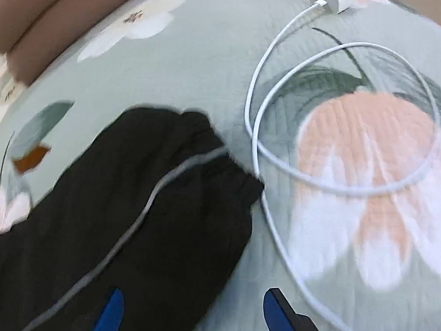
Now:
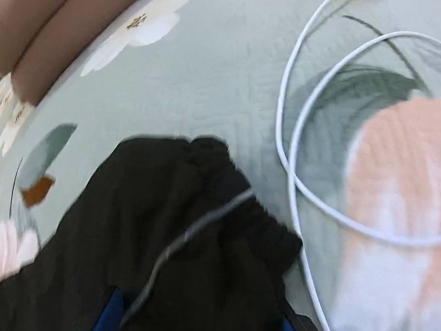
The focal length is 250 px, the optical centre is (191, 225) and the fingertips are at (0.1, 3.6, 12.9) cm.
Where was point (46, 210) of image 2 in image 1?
[41, 174]
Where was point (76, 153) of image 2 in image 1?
[73, 125]
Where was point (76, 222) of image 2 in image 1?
[77, 176]
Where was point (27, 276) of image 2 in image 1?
[21, 229]
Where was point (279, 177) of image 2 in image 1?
[246, 142]
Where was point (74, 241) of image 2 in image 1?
[73, 191]
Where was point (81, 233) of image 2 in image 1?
[81, 184]
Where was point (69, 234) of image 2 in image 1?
[69, 187]
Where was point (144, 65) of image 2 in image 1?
[138, 55]
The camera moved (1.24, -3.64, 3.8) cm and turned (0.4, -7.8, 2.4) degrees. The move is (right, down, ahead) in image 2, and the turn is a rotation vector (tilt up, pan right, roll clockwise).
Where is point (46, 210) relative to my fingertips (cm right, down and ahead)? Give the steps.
In image 1: (41, 174)
Lens distortion: too large to triangulate
Depth by eye ≈ 24.7 cm
Right of the camera ≈ -16.4 cm
Down from the camera ≈ -1.7 cm
Offset = (right, down, depth) - fingertips = (-16.4, -1.7, 24.7) - (0.1, 3.6, 12.9) = (-16.5, -5.3, 11.8) cm
Would the fingertips close on that exact spot? no
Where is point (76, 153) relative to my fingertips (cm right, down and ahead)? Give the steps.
In image 1: (73, 125)
Lens distortion: too large to triangulate
Depth by eye ≈ 24.4 cm
Right of the camera ≈ -12.6 cm
Down from the camera ≈ -7.9 cm
Offset = (right, down, depth) - fingertips = (-12.6, -7.9, 24.4) - (0.1, 3.6, 12.9) = (-12.7, -11.5, 11.5) cm
Would the fingertips close on that exact spot? no
